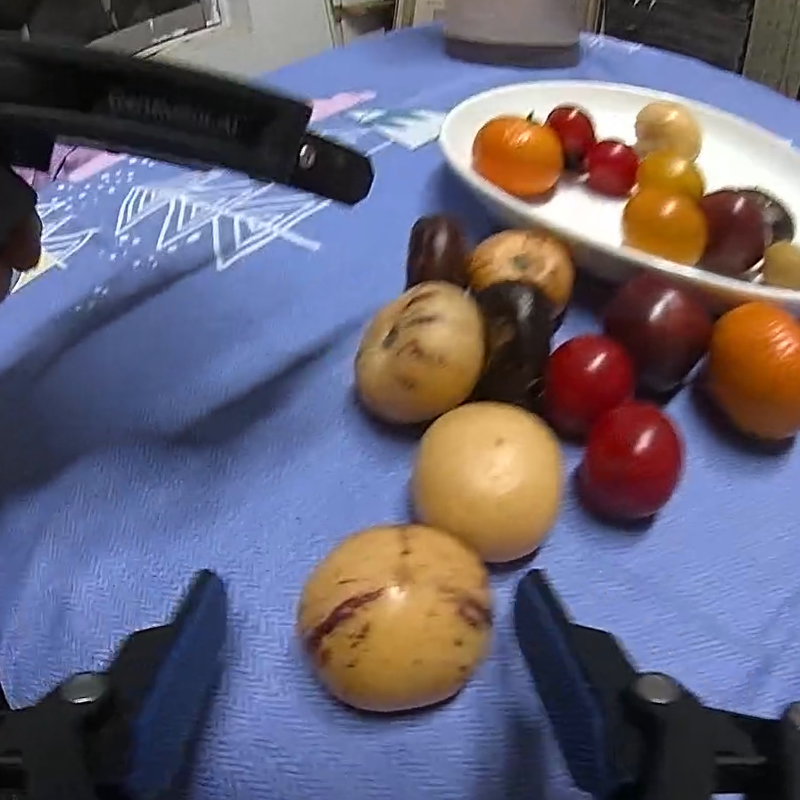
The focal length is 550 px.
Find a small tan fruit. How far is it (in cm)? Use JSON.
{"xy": [393, 614], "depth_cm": 10.7}
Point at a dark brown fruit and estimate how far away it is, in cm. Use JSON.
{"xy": [438, 252], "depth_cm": 18.0}
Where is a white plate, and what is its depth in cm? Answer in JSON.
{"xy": [740, 152], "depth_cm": 27.4}
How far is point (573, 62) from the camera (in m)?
0.471
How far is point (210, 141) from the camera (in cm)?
9.9
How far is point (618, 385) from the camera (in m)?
0.153
